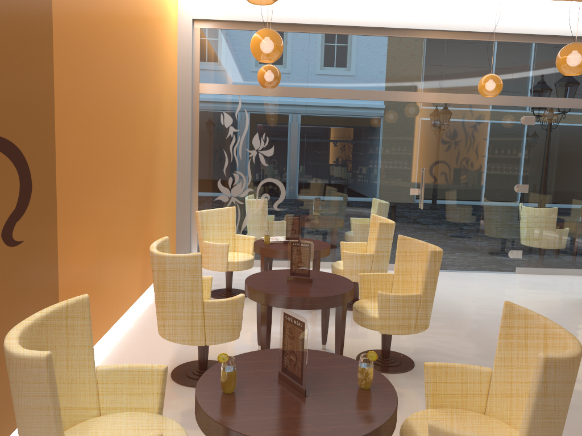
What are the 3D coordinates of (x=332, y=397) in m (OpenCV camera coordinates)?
(0.18, 0.76, 2.12)

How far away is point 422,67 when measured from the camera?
23.8 feet

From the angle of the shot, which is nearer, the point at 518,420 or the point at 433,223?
the point at 518,420

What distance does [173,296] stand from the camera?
3429 mm

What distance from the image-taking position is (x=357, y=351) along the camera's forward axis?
14.4 ft

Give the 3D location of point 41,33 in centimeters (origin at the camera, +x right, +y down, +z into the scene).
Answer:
(-148, -109, 298)

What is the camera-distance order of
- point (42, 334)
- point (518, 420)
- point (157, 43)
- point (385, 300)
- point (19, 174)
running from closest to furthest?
1. point (42, 334)
2. point (518, 420)
3. point (19, 174)
4. point (385, 300)
5. point (157, 43)

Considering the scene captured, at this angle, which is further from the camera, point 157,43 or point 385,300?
point 157,43

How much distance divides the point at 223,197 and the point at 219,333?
407 centimetres

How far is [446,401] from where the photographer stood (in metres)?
2.51

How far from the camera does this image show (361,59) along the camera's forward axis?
7204mm

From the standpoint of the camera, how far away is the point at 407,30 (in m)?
7.16

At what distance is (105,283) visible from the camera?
4.29 metres

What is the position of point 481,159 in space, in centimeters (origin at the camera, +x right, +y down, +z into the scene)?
(281, -87, 744)

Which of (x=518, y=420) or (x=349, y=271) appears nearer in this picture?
(x=518, y=420)

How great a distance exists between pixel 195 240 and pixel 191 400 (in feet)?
13.7

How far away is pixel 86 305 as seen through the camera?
2.28 meters

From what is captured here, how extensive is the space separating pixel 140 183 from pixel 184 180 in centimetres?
196

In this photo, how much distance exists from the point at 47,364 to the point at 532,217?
24.4ft

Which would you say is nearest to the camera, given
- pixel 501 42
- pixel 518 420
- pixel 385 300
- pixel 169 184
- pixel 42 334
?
pixel 42 334

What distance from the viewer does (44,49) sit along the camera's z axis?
303 centimetres

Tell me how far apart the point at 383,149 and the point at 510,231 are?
2305 millimetres

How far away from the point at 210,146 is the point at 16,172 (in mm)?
4634
